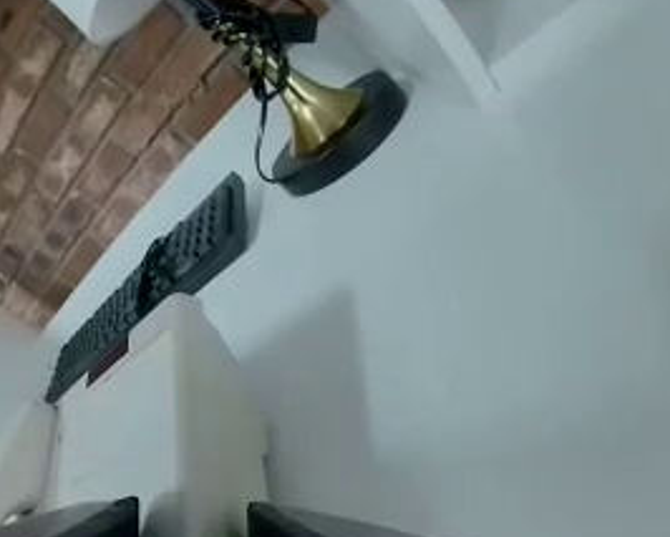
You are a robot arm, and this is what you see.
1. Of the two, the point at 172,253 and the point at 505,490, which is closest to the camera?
The point at 505,490 is nearer the lens.
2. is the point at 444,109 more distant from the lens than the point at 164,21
No
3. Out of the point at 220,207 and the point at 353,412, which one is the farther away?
The point at 220,207 is farther.
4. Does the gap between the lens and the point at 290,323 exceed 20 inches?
No
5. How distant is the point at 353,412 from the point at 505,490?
I get 2.8 inches.
